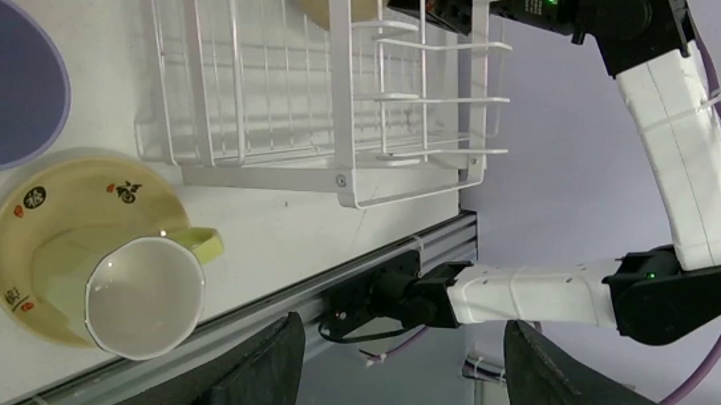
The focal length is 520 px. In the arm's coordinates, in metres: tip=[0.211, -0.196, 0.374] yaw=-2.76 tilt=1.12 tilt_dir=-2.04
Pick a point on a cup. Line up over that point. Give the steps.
Cup: pixel (128, 294)
Going straight down, the gripper lands: left of the image
Offset right in the image ≈ 0.070 m
Offset up in the image ≈ -0.061 m
Image right, in the arm's axes = (cos(yaw), sin(yaw)) = (cos(-2.76), sin(-2.76)) = (-0.928, -0.372)
Image up, in the arm's axes = (-sin(yaw), cos(yaw)) = (0.372, -0.928)
Move = offset right · image right + offset up · image up = 0.070 · (-0.928, -0.372) + (-0.061) · (0.372, -0.928) = (-0.088, 0.031) m
Target = tip + move = (0.211, -0.196) + (-0.088, 0.031) = (0.123, -0.165) m
Distance to move = √((-0.088)² + 0.031²) = 0.093 m
Lined up before the move (within 0.02 m)? 0.093 ≥ 0.02, so no
